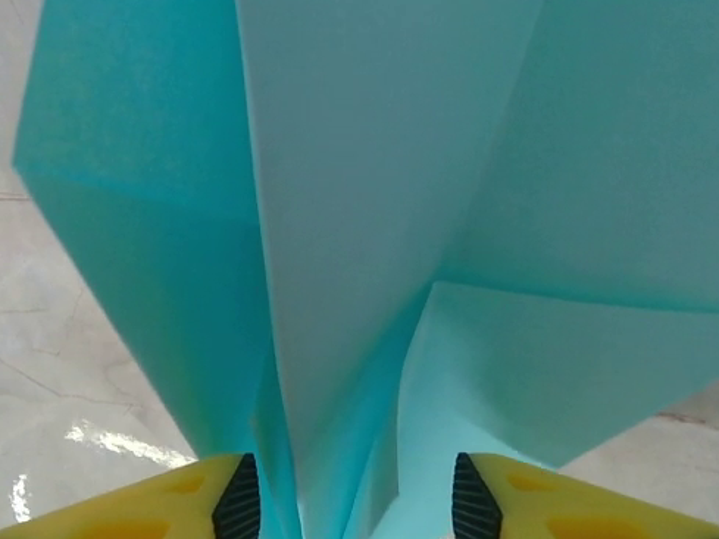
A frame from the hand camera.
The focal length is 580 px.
Query: Range to the point at <127, 194>? Use a full sentence.
Result: In camera coordinates, the point at <127, 194> has a depth of 114 millimeters.
Query: Not the pixel distance, the real one: how far is the point at <11, 522> from the point at <127, 194>? Use a full sentence.
Result: Taking depth into account, the point at <11, 522> and the point at <127, 194> are 120 millimeters apart.
Query: Next, the distance between the point at <162, 124> and the point at <690, 339>. Use a full sentence.
Result: The point at <162, 124> and the point at <690, 339> sit about 100 millimeters from each other.
Query: Is the gap between the camera and the point at <162, 124> smaller than 140 millimeters?
Result: yes
Query: How far back from the lens is the point at <11, 522>? Use a full sentence.
Result: The distance between the lens and the point at <11, 522> is 168 millimeters.
Query: Could you check which is nearer to the camera, the point at <690, 339> or the point at <21, 435>? Use a full sentence.
Result: In the depth comparison of the point at <690, 339> and the point at <21, 435>, the closer one is the point at <690, 339>.
Query: Distance of the point at <322, 112> from the lens? Use a full sentence.
Result: Measured from the camera, the point at <322, 112> is 89 millimeters away.
Query: Checking: how far is the point at <322, 112> from the point at <485, 72>? Reply in plain English.
Result: Straight-line distance, the point at <322, 112> to the point at <485, 72>: 25 millimeters.
